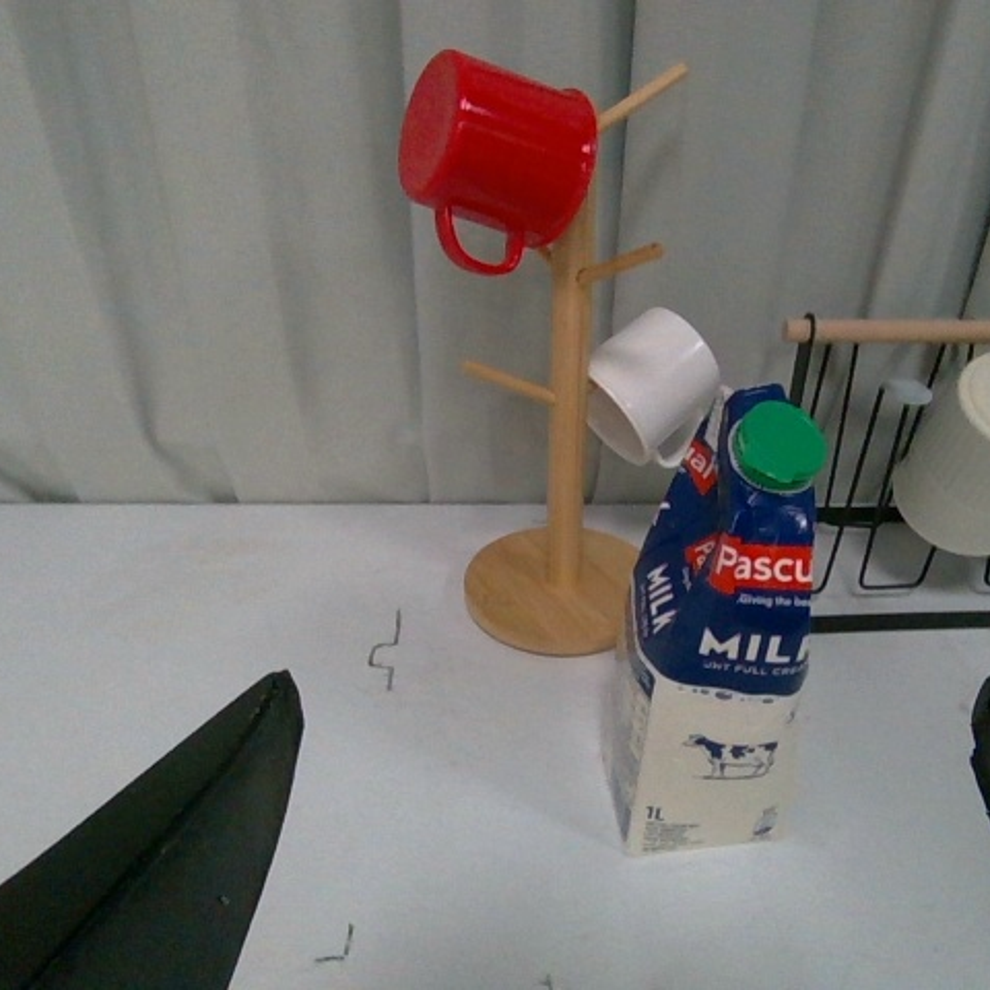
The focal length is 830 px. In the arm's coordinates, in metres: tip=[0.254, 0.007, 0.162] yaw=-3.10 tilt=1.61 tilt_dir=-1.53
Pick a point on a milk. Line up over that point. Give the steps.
Milk: pixel (722, 632)
Spot straight below the gripper: below the image
Error right in the image ≈ 0.059 m
Error up in the image ≈ 0.158 m
Image right, in the arm's axes = (cos(yaw), sin(yaw)) = (cos(-3.10), sin(-3.10)) = (-0.999, -0.042)
Image up, in the arm's axes = (-sin(yaw), cos(yaw)) = (0.042, -0.999)
Move = error right · image right + error up · image up = 0.059 · (-0.999, -0.042) + 0.158 · (0.042, -0.999) = (-0.052, -0.160) m
Target = tip + move = (0.254, 0.007) + (-0.052, -0.160) = (0.202, -0.153) m
Distance to move = √((-0.052)² + (-0.160)²) = 0.168 m
Already lined up (within 0.02 m)? 0.168 ≥ 0.02, so no
